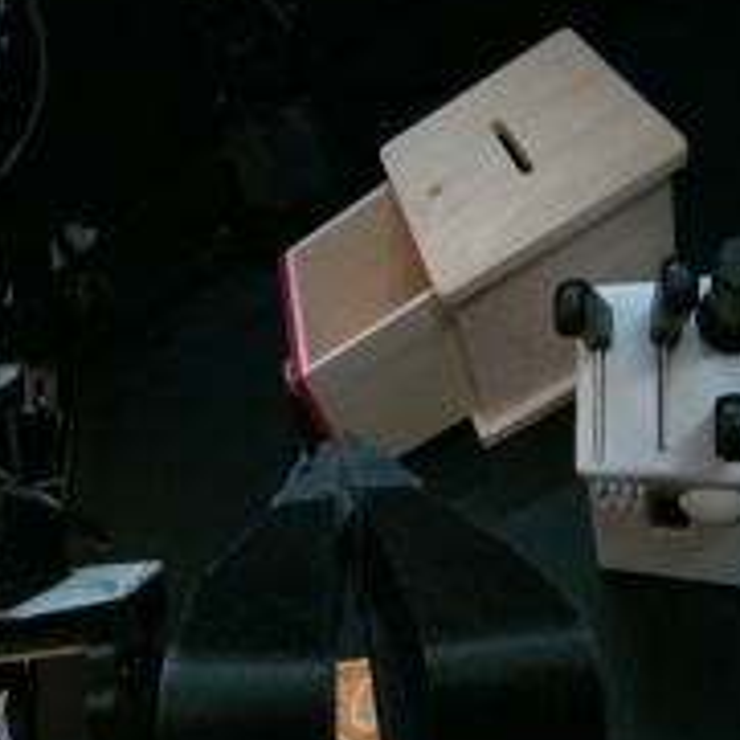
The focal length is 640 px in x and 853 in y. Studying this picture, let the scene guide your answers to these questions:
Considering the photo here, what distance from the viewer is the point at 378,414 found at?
1.446 feet

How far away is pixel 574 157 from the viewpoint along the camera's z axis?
405 mm

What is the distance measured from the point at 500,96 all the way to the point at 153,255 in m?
0.428

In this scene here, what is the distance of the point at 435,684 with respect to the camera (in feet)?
0.253

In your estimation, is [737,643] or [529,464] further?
[529,464]

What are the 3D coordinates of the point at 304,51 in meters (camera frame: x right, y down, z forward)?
(-0.064, -0.229, 0.618)

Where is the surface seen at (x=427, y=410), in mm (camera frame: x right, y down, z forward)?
(39, 21, 450)

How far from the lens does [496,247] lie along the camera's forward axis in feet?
1.271

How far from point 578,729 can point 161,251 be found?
712 millimetres

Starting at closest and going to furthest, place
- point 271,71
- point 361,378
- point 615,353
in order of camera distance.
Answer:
1. point 615,353
2. point 361,378
3. point 271,71

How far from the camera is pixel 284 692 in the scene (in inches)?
2.79

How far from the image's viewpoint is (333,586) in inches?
3.49

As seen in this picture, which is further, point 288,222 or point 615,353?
point 288,222

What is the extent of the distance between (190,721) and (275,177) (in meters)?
0.598

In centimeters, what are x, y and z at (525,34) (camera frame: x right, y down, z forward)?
(15.5, -25.3, 66.8)

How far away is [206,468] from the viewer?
21.23 inches

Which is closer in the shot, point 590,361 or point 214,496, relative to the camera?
point 590,361

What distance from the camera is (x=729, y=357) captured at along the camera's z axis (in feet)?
0.951

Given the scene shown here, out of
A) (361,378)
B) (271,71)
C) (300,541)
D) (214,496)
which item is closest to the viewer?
(300,541)

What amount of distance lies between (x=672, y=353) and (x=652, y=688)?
136 mm

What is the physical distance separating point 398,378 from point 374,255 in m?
0.101

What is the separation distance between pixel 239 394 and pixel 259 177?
0.174m

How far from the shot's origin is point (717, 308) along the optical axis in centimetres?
27.0
